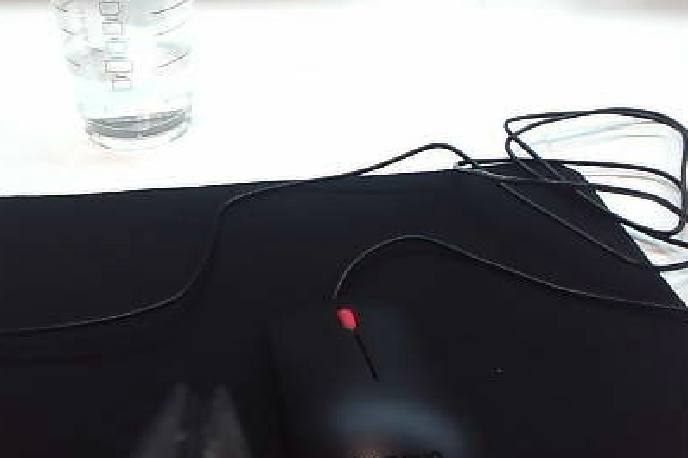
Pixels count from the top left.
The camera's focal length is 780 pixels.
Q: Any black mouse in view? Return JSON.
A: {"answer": true}
